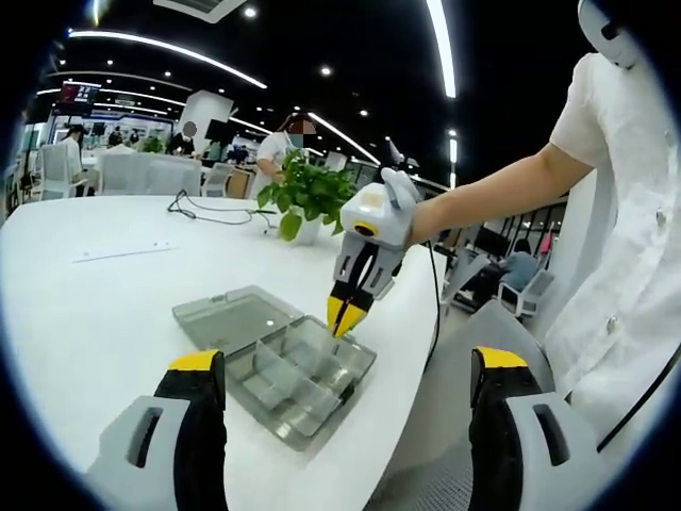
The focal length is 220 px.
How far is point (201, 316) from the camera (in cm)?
24.6
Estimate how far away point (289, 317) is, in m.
0.321
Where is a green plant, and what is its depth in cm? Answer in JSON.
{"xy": [303, 196], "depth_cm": 67.7}
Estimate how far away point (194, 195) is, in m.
0.980
